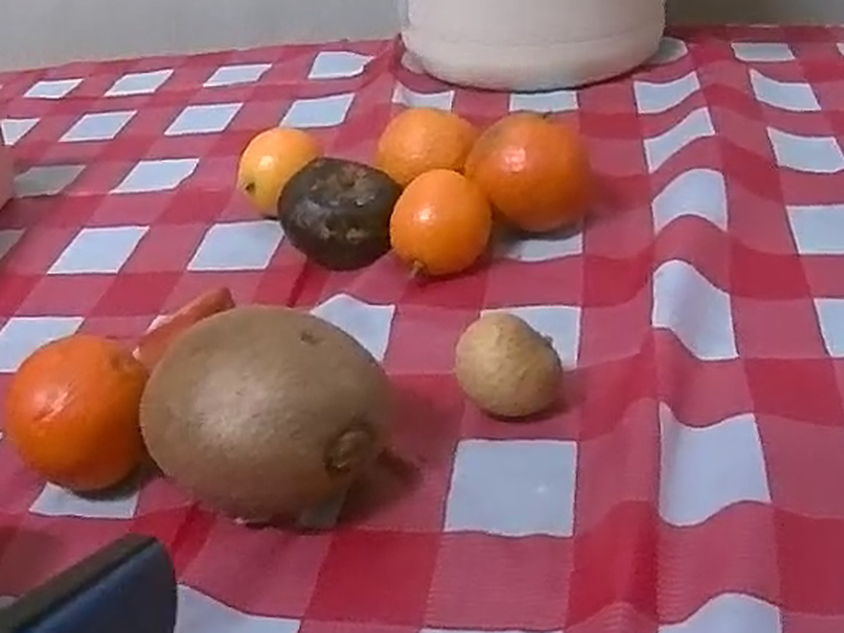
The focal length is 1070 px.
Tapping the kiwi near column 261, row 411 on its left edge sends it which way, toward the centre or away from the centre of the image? toward the centre
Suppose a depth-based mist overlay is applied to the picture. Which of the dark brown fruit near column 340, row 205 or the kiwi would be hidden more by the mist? the dark brown fruit
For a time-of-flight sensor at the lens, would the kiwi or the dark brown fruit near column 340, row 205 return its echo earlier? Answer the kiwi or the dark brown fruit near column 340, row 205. the kiwi
